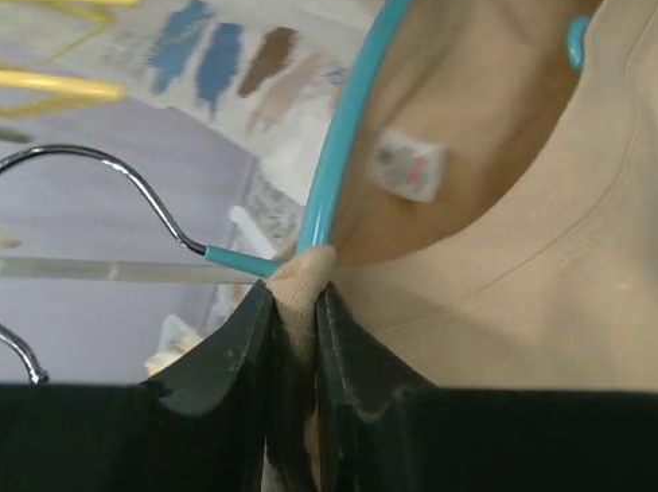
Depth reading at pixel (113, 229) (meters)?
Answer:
0.782 m.
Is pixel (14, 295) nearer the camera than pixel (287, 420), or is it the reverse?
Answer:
Pixel (287, 420).
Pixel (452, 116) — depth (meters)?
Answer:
0.200 m.
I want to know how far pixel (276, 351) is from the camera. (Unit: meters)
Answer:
0.118 m.
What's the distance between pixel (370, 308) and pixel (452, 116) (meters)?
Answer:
0.091 m.
